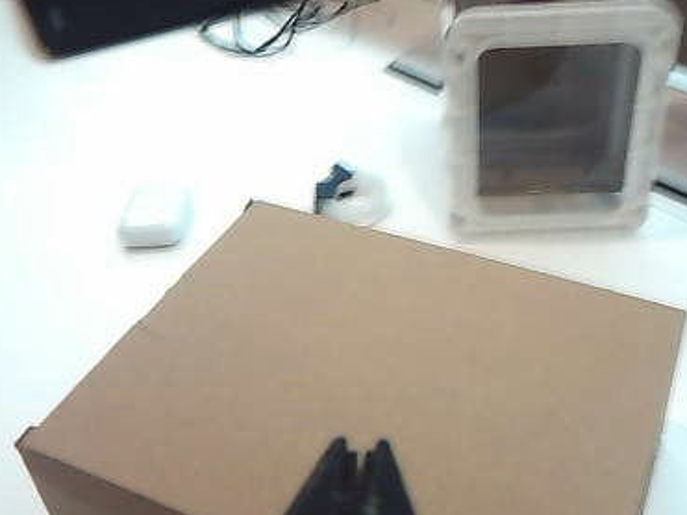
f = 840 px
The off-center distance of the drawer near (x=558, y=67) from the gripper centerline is 7.1 cm to the right.
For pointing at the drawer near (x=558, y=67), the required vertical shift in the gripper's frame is down.
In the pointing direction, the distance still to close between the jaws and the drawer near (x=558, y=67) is 39.6 cm.
